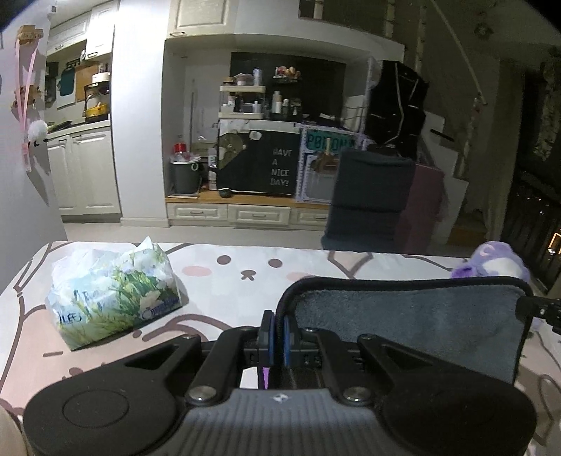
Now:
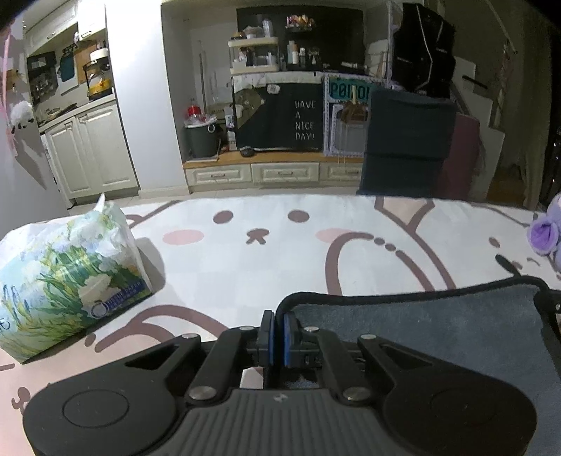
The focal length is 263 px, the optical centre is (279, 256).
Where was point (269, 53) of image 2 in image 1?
[255, 101]
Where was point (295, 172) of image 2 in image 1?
[268, 215]
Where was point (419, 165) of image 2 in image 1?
[378, 216]
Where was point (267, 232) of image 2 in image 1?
[255, 273]
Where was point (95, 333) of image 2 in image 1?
[140, 330]
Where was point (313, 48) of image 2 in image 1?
[296, 100]
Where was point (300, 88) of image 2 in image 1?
[280, 136]
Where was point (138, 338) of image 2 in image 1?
[175, 333]
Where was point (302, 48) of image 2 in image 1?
[286, 99]
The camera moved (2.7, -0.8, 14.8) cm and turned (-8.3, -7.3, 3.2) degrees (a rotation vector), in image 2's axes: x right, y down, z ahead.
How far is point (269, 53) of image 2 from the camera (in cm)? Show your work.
In image 1: (255, 101)
Lens distortion: too large to triangulate
Estimated depth: about 136.4 cm
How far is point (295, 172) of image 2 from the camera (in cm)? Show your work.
In image 1: (268, 215)
Lens distortion: small
Corrected for the turn = (268, 215) rotated by (8.3, 7.3, -3.2) degrees = (298, 174)
Shift in x = 298 - 295 = 3 px, too small to triangulate
Estimated depth: about 182.1 cm
